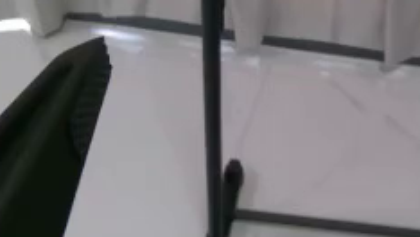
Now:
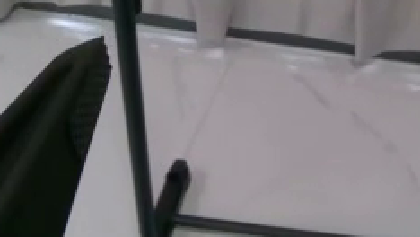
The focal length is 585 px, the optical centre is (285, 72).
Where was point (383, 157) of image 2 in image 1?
[416, 155]
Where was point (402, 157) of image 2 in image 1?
out of view
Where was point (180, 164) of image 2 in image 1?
[234, 163]
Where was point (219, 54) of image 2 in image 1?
[256, 62]
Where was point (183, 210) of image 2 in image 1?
[240, 205]
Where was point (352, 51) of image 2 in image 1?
[382, 57]
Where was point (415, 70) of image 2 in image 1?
out of view
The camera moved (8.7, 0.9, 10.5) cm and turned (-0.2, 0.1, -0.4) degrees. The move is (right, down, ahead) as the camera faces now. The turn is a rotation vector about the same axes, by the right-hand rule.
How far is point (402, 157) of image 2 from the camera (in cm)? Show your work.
In image 1: out of view, so can't triangulate
Estimated depth ~ 117.3 cm
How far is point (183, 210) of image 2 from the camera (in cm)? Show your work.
In image 1: (240, 205)
Lens distortion: small
With the camera's turn undone = (240, 205) rotated by (0.2, -0.1, 0.4) degrees = (238, 203)
Shift in x = 238 - 183 = 55 px
Pixels from centre = 238 - 285 = -47 px
Depth = (focal length * move right - pixels from centre * move ahead) / shift = (585 * 8.7 - (-47) * 10.5) / 55 = (5089.5 - (-493.5)) / 55 = 5583 / 55 = 101.5 cm
